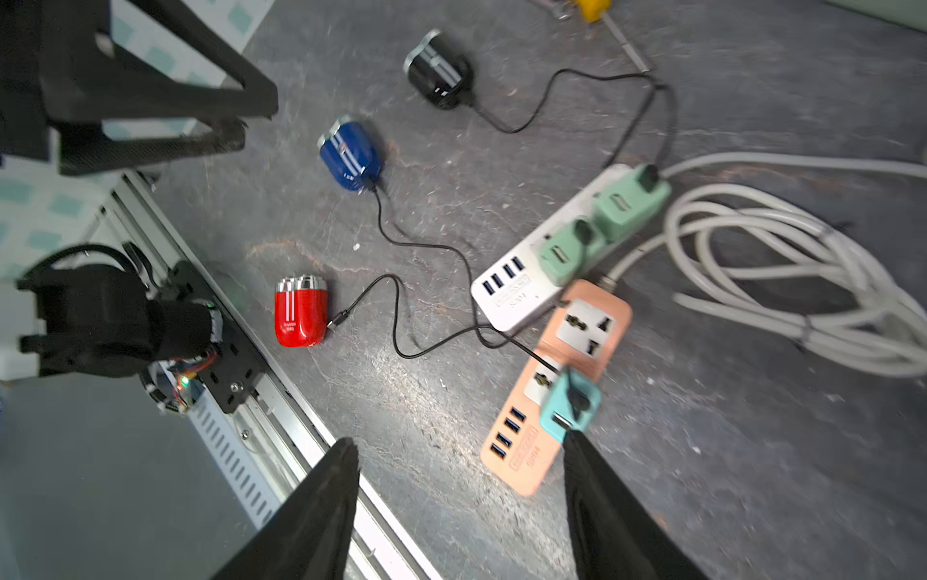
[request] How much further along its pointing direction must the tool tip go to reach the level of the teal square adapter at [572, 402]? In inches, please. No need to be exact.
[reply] 4 in
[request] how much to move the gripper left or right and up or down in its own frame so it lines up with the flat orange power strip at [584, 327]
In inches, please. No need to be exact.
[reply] right: 4 in, down: 2 in
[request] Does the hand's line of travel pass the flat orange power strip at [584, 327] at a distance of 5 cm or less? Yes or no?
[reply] no
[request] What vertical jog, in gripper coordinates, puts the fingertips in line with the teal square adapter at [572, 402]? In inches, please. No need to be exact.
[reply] down: 3 in
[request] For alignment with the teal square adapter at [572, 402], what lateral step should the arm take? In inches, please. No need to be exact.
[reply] right: 3 in
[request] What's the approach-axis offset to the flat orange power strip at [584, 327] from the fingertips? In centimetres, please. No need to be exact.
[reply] 15 cm
